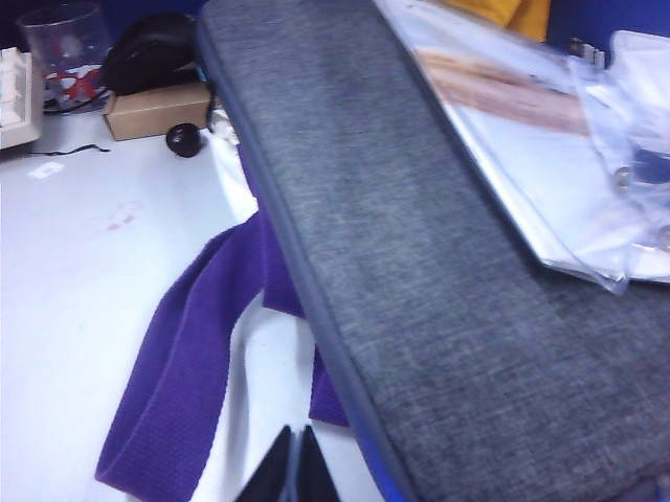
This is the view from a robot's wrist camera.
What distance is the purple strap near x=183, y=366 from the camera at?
Around 19.7 cm.
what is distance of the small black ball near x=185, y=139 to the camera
Around 41.2 cm.
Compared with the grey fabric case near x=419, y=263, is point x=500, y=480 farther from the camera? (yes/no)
No.
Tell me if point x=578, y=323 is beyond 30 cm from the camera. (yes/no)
No.
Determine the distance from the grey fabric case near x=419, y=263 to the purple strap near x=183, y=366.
Around 10.5 cm.
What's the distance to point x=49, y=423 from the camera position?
Around 23.2 cm.
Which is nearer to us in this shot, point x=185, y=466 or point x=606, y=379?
Point x=606, y=379.
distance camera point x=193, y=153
Around 42.2 cm.
